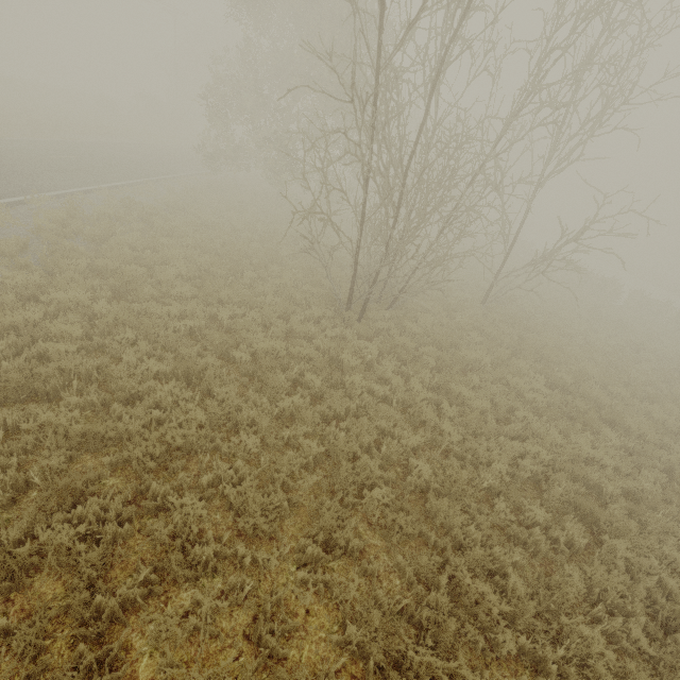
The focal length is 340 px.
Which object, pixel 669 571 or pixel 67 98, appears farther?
pixel 67 98

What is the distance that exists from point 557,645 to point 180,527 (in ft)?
16.3

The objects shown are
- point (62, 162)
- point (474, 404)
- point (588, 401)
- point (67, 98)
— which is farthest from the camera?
point (67, 98)

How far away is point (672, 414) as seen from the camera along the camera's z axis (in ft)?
33.1

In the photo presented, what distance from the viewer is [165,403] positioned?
5.95 m

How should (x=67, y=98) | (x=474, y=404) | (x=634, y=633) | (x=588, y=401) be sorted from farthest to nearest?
(x=67, y=98), (x=588, y=401), (x=474, y=404), (x=634, y=633)

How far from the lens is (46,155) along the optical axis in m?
16.7

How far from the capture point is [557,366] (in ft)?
39.9

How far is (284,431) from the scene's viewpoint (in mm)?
6273

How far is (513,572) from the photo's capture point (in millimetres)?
5004

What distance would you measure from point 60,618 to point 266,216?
1865cm

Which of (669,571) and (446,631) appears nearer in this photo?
(446,631)

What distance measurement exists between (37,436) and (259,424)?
125 inches

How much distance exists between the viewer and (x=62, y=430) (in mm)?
4855

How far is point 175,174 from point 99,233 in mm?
13347

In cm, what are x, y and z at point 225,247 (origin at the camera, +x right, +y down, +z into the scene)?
(-421, -342, 1252)

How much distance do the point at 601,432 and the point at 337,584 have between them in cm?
818

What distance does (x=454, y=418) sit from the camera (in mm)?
7973

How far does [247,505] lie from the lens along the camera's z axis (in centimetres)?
470

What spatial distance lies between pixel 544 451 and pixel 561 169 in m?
10.8

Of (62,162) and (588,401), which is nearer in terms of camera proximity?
(588,401)
